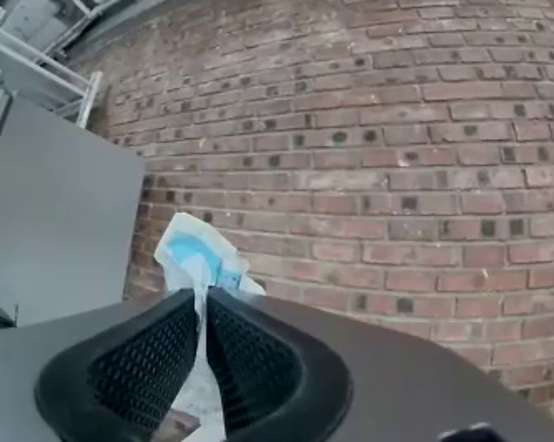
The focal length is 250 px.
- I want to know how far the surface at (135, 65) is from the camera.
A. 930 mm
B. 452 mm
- A.
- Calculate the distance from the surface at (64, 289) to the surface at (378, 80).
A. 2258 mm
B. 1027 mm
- B.
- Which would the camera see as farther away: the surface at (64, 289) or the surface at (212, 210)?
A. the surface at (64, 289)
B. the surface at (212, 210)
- B.
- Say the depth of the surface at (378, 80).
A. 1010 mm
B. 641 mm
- B.
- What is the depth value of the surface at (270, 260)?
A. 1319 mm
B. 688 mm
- B.
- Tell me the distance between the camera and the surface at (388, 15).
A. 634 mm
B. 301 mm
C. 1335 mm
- A.
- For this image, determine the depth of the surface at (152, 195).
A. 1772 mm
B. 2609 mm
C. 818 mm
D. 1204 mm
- C.
